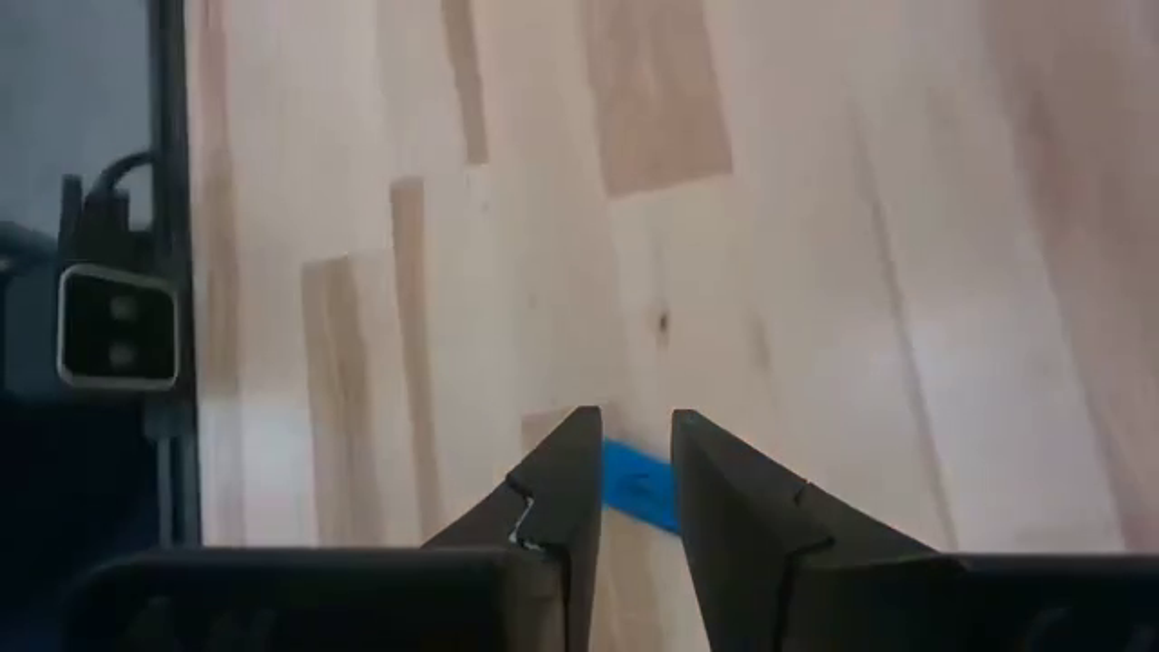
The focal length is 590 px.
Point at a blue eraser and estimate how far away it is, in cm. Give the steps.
Position in the image: (638, 477)
Edges: (629, 515), (653, 458)
Apparent size = √((653 - 629)² + (515 - 458)²) = 62 px
Actual size ≈ 2.0 cm
Distance = focal length × actual size / apparent size = 590 × 2.0 / 62 = 19.0 cm
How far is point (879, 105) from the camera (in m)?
0.198
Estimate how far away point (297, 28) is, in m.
0.256
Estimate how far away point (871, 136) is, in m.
0.197
